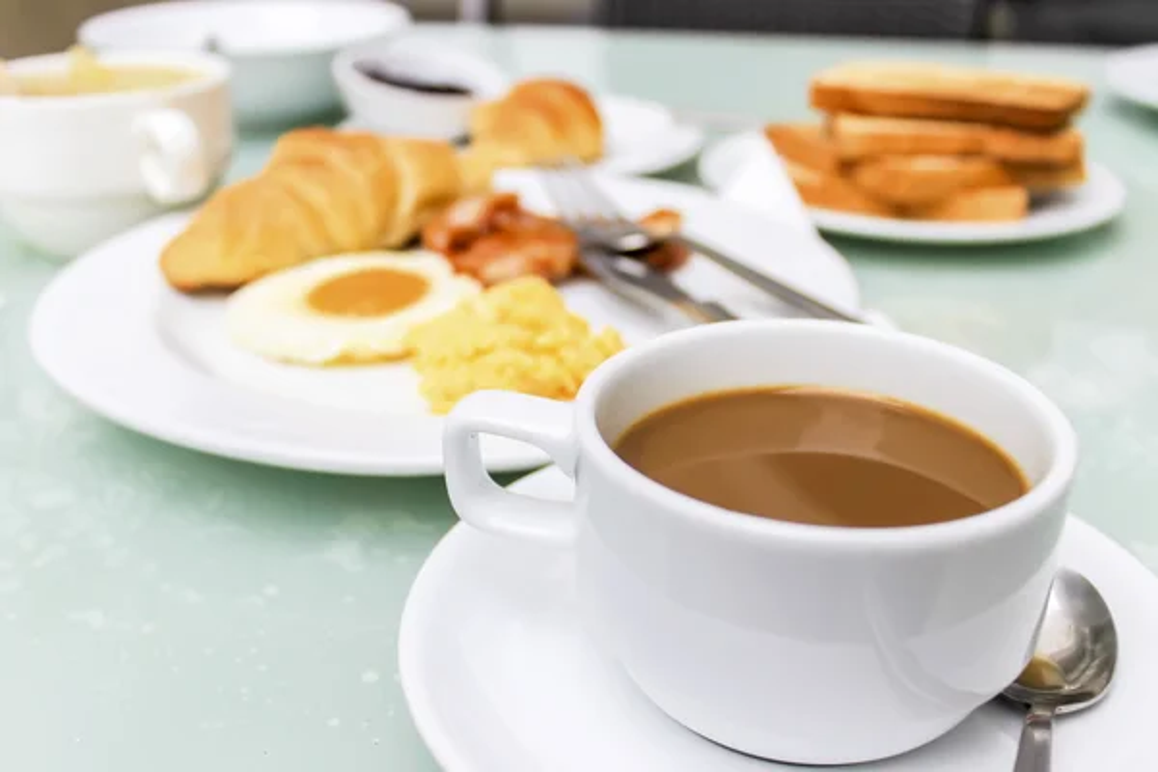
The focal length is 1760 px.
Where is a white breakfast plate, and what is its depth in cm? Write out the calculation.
Location: (359, 404)
Edges: (58, 381), (852, 276)
Size in the image = sqrt((852 - 58)^2 + (381 - 276)^2) = 801 px
True size: about 23.4 cm
Depth = focal length * true size / size in the image = 1760 * 23.4 / 801 = 51.4 cm
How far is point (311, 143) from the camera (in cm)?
62.4
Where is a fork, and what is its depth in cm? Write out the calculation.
Location: (639, 240)
Edges: (562, 166), (863, 321)
Size in the image = sqrt((863 - 562)^2 + (321 - 166)^2) = 339 px
True size: about 11.4 cm
Depth = focal length * true size / size in the image = 1760 * 11.4 / 339 = 59.2 cm
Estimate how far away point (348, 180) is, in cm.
60.6
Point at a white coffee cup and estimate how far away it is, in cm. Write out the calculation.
Location: (786, 581)
Edges: (450, 466), (1041, 605)
Size in the image = sqrt((1041 - 450)^2 + (605 - 466)^2) = 607 px
True size: about 12.9 cm
Depth = focal length * true size / size in the image = 1760 * 12.9 / 607 = 37.4 cm
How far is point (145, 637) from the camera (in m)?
0.427
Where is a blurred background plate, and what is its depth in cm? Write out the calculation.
Location: (877, 228)
Edges: (703, 182), (1120, 213)
Size in the image = sqrt((1120 - 703)^2 + (213 - 182)^2) = 418 px
True size: about 15.5 cm
Depth = focal length * true size / size in the image = 1760 * 15.5 / 418 = 65.3 cm
